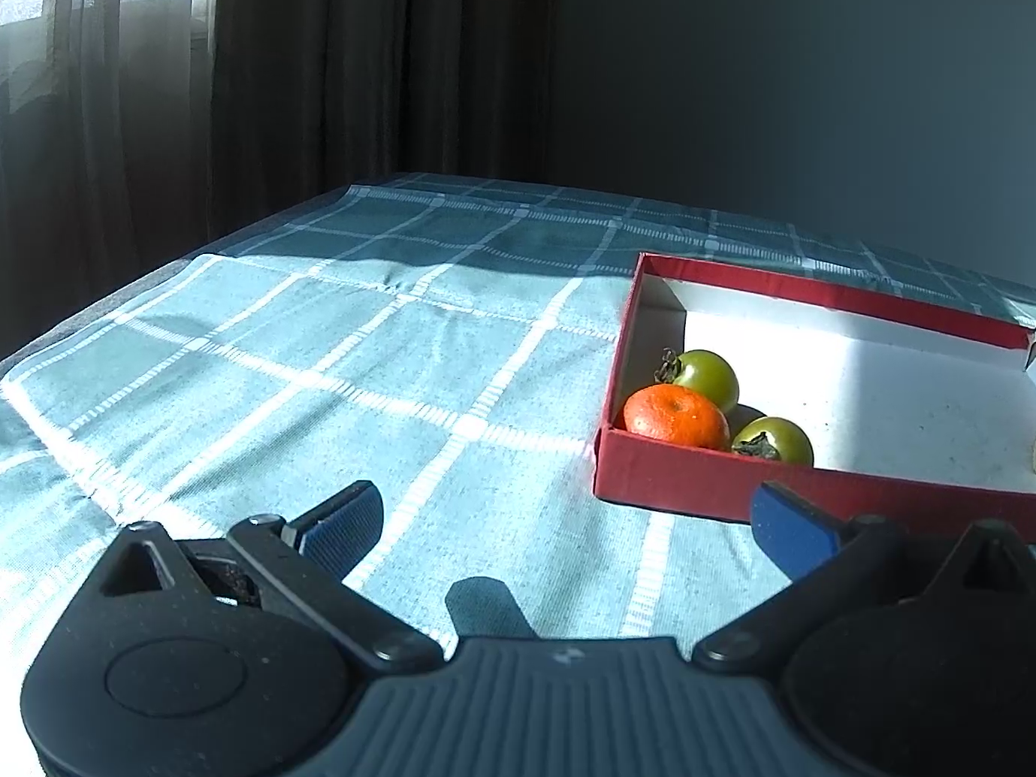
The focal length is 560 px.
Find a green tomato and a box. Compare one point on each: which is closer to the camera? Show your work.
Green tomato: at (705, 373), depth ≈ 23.5 cm
Box: at (922, 406), depth ≈ 27.8 cm
Comparison: 23.5 < 27.8
Answer: green tomato
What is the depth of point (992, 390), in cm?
29.7
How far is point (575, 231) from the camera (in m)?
0.483
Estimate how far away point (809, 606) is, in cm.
6.6
